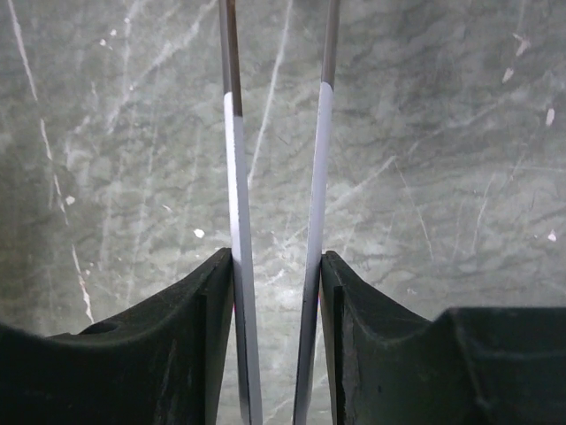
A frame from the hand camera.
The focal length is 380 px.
Which is nearer to us in this shot, the point at column 76, row 24 or the point at column 484, row 70? Answer: point at column 484, row 70
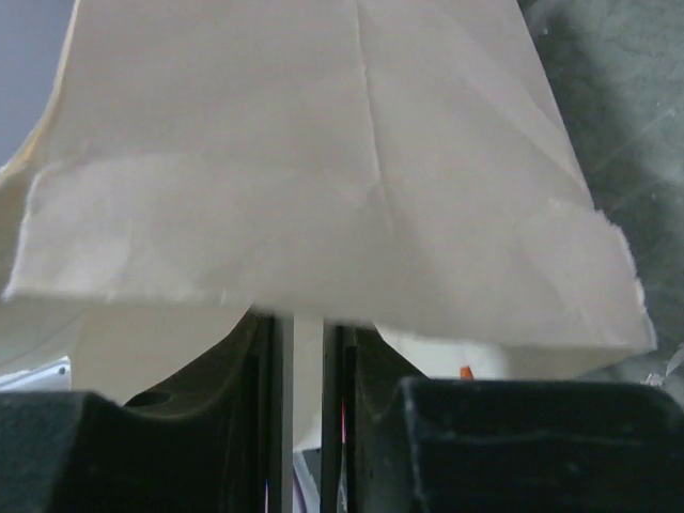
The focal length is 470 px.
Which is nearer to us in this shot, the point at column 45, row 45 or the point at column 620, row 171? Answer: point at column 620, row 171
